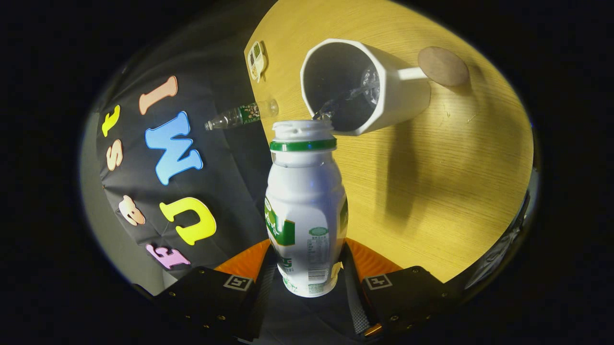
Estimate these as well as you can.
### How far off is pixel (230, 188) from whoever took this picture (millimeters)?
710

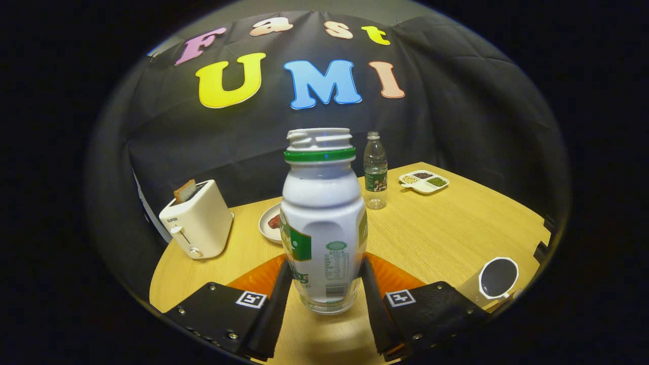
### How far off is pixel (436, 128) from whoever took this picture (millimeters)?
769

